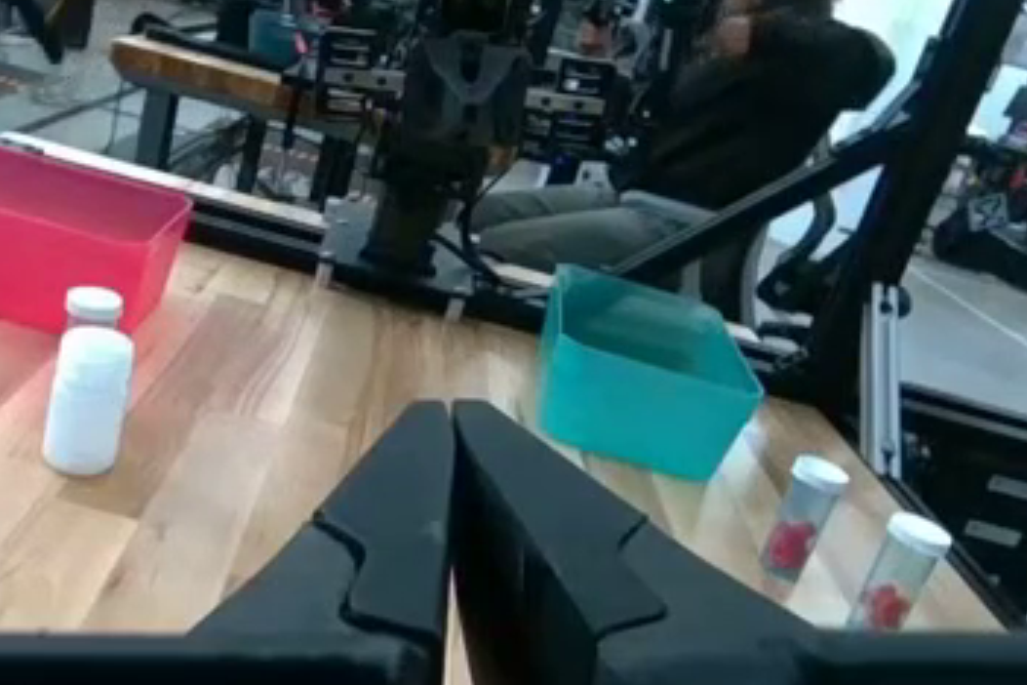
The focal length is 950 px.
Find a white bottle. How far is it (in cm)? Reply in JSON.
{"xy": [95, 349], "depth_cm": 42.2}
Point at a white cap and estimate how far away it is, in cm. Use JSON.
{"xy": [817, 469], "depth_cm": 49.3}
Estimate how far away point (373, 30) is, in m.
0.709
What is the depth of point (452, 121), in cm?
70.5
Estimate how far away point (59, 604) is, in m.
0.353
